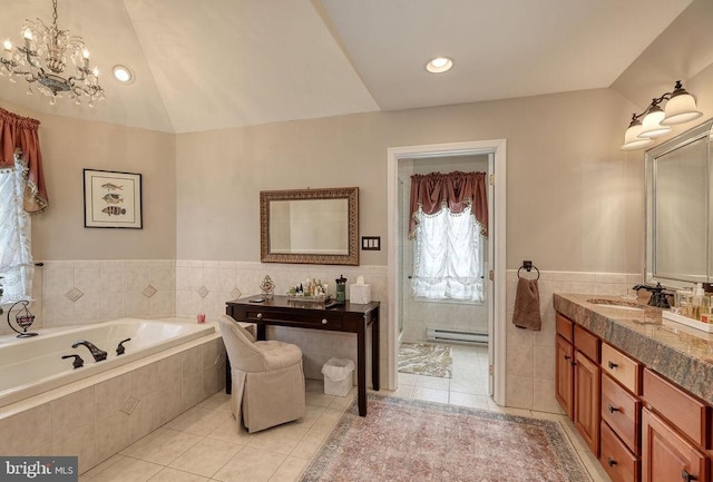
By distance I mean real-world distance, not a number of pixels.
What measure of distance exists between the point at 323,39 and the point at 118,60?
74.3 inches

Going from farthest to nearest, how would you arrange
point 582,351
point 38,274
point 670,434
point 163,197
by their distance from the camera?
point 163,197 → point 38,274 → point 582,351 → point 670,434

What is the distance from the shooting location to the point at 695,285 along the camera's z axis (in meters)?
1.56

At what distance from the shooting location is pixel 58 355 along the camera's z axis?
252 cm

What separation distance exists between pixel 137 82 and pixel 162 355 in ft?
8.18

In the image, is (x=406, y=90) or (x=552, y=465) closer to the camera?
(x=552, y=465)

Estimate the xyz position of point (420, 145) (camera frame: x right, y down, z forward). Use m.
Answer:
(0.55, -0.82, 2.68)

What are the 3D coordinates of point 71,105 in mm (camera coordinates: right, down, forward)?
(-2591, -1237, 2861)

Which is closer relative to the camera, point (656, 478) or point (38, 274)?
point (656, 478)

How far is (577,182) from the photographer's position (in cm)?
236

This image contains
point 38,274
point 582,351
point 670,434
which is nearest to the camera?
point 670,434

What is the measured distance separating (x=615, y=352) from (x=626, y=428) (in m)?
0.33

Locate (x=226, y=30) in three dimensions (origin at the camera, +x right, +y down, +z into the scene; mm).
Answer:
(-978, -1587, 2369)

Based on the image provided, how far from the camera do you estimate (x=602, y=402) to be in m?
1.71

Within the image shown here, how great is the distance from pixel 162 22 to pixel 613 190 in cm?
365

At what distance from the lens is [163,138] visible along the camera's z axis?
336cm

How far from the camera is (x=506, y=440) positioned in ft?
6.88

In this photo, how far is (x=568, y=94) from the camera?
2.38 meters

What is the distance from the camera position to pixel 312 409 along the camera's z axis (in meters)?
2.46

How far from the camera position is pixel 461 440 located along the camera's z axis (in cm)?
209

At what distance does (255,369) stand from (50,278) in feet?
7.39

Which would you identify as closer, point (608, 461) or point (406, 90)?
point (608, 461)

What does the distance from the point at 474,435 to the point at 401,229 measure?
2.43 m
